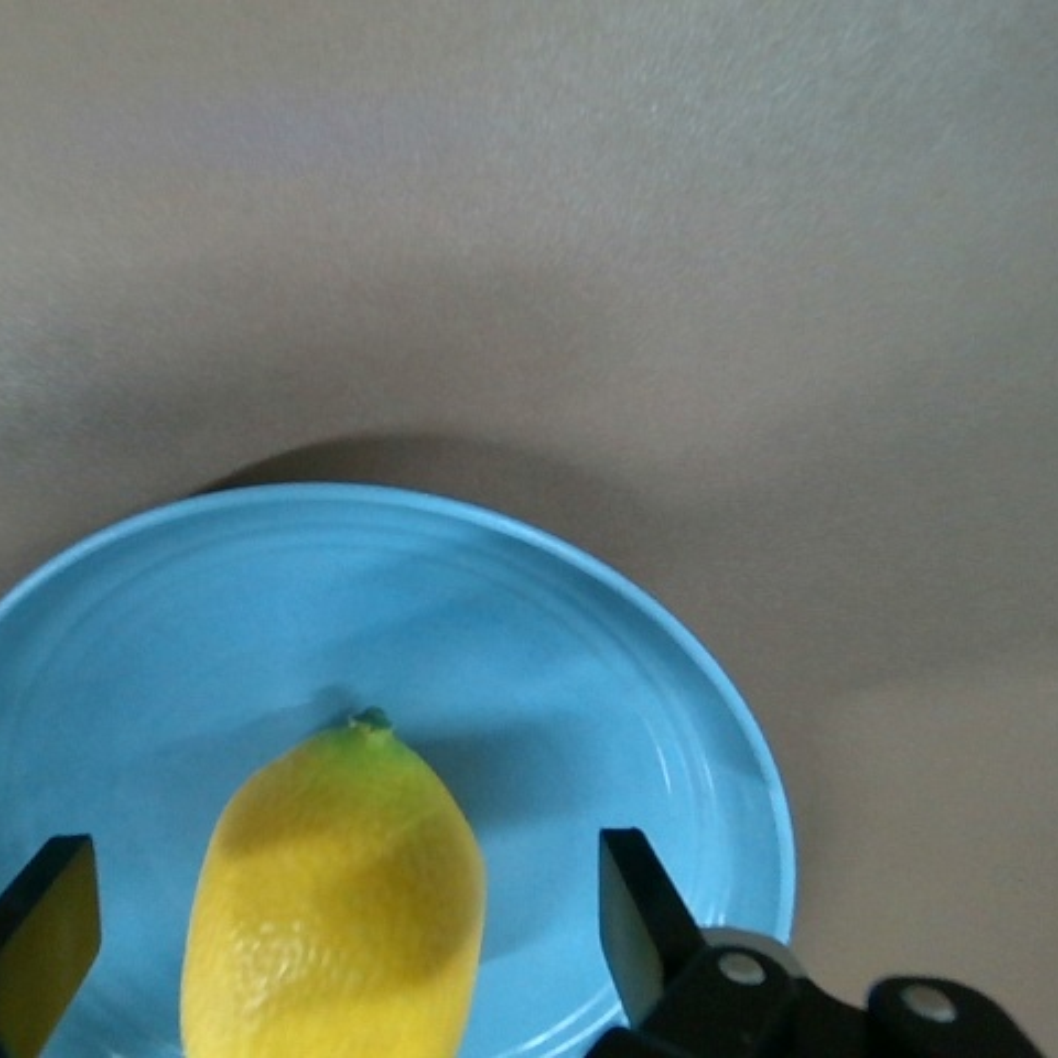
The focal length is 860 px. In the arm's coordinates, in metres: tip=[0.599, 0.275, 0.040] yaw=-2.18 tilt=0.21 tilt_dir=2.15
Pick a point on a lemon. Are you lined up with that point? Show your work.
Lemon: at (340, 893)
Spot straight below the gripper: (350, 842)
Gap right in the picture ≈ -0.002 m
Gap up in the picture ≈ -0.005 m
Picture right, in the arm's axes = (cos(yaw), sin(yaw)) = (cos(-2.18), sin(-2.18)) = (-0.572, -0.820)
Picture up, in the arm's axes = (-sin(yaw), cos(yaw)) = (0.820, -0.572)
Move = gap right × picture right + gap up × picture up = -0.002 × (-0.572, -0.820) + (-0.005) × (0.820, -0.572) = (-0.003, 0.004) m
Target = tip + move = (0.599, 0.275) + (-0.003, 0.004) = (0.596, 0.279) m
Distance to move = √((-0.003)² + 0.004²) = 0.005 m
Lined up (within 0.02 m)? 0.005 < 0.02, so yes
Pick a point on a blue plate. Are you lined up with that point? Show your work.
Blue plate: at (212, 629)
Spot straight below the gripper: (350, 842)
Gap right in the picture ≈ -0.037 m
Gap up in the picture ≈ 0.027 m
Picture right, in the arm's axes = (cos(yaw), sin(yaw)) = (cos(-2.18), sin(-2.18)) = (-0.572, -0.820)
Picture up, in the arm's axes = (-sin(yaw), cos(yaw)) = (0.820, -0.572)
Move = gap right × picture right + gap up × picture up = -0.037 × (-0.572, -0.820) + 0.027 × (0.820, -0.572) = (0.043, 0.015) m
Target = tip + move = (0.599, 0.275) + (0.043, 0.015) = (0.642, 0.290) m
Distance to move = √(0.043² + 0.015²) = 0.046 m
Lined up (within 0.02 m)? 0.046 ≥ 0.02, so no
